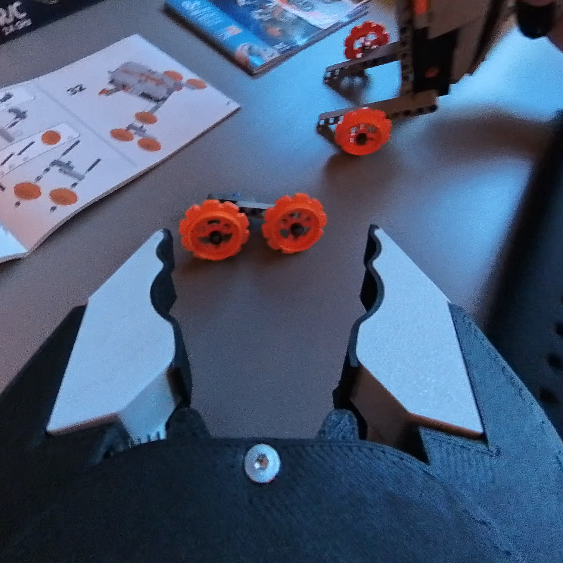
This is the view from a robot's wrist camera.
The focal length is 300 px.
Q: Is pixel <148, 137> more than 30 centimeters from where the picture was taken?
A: nope
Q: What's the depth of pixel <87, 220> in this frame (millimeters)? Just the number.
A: 183
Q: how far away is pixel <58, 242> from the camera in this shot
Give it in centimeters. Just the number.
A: 17.5
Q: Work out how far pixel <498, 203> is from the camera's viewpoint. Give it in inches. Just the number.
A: 9.5
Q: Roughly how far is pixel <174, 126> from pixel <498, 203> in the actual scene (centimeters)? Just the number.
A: 26.1
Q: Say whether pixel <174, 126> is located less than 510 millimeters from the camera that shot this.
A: yep
